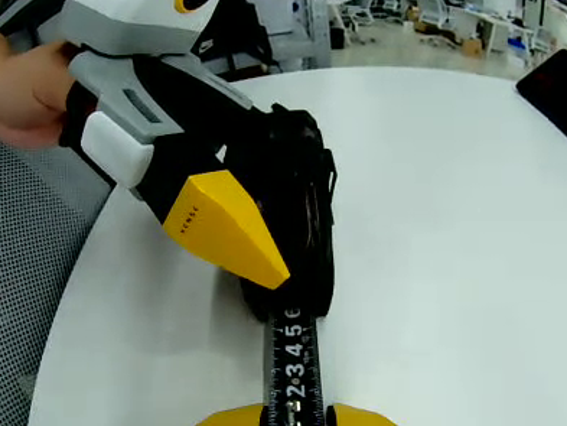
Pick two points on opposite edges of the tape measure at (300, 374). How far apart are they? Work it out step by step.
Actual span: about 2.4 cm
Edges: (266, 377), (320, 373)
Span in pixels = sqrt((320 - 266)^2 + (377 - 373)^2) = 54 px
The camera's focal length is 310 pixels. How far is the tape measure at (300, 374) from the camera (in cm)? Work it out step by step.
Depth = focal length * actual span / span in pixels = 310 * 2.4 / 54 = 13.8 cm
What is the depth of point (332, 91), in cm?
35.8
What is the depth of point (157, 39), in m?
0.12
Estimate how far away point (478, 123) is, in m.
0.28
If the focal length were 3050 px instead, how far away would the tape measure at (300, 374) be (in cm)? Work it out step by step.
Depth = focal length * actual span / span in pixels = 3050 * 2.4 / 54 = 135.6 cm
